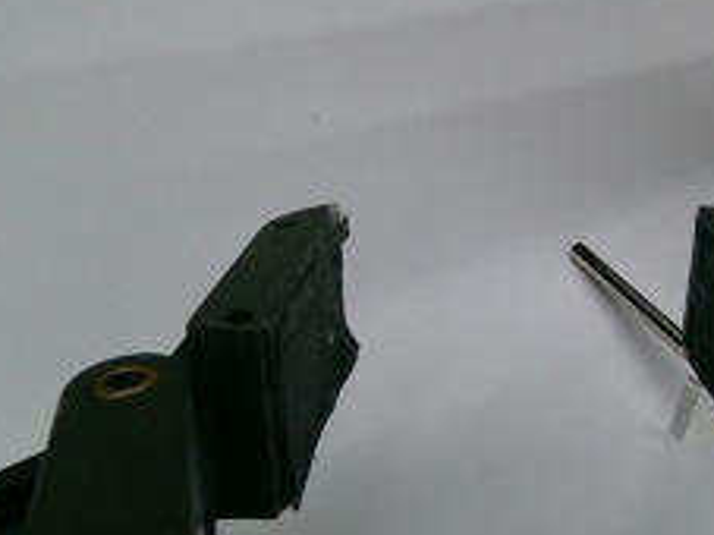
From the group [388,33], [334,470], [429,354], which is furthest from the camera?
[388,33]

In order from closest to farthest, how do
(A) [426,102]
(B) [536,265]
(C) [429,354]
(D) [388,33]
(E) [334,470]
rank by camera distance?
(E) [334,470], (C) [429,354], (B) [536,265], (A) [426,102], (D) [388,33]

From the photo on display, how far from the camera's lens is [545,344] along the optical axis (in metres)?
0.195

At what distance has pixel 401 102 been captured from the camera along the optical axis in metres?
0.273

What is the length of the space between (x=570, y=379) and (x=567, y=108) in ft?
0.451

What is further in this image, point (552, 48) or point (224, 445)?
point (552, 48)

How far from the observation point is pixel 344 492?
165mm

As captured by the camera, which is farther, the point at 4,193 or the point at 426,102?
the point at 426,102

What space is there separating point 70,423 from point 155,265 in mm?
143

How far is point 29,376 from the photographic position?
18.4 cm

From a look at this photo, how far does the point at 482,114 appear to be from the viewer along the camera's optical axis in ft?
0.891

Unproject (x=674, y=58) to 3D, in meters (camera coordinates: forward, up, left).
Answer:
(0.314, 0.103, -0.156)

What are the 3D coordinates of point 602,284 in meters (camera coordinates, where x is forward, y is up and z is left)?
(0.210, -0.006, -0.079)

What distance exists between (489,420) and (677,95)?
0.652 feet

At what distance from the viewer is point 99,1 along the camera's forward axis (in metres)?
0.306

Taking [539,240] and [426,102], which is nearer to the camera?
[539,240]

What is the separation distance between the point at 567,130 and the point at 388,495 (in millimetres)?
170

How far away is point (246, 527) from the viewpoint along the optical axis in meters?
0.159

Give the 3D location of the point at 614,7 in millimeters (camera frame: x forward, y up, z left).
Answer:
(346, 139, -138)

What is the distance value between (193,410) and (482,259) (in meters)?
0.153

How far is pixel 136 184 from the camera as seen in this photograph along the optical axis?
233 mm

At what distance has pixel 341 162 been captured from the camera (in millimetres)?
246
